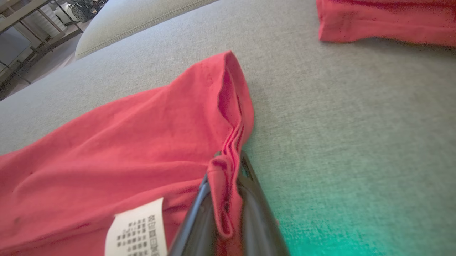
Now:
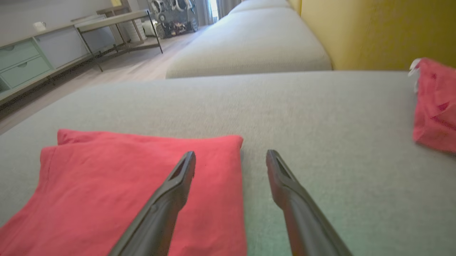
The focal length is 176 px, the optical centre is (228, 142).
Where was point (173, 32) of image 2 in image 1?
[93, 10]
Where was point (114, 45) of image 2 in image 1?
[33, 48]
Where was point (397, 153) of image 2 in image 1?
[297, 63]
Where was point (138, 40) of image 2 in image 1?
[57, 32]
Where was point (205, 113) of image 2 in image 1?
[83, 93]
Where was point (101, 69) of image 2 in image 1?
[28, 81]
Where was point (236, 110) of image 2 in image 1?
[117, 75]
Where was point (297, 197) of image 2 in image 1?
on the gripper
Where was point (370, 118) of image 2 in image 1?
[269, 30]
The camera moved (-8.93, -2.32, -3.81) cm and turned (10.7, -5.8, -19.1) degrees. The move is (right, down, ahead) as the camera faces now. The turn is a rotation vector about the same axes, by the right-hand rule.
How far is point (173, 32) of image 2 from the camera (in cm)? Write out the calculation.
In image 1: (93, 10)
Lens distortion: too large to triangulate
Estimated depth: about 291.0 cm
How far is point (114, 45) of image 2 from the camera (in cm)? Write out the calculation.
In image 1: (33, 48)
Lens distortion: too large to triangulate
Estimated depth: about 242.2 cm
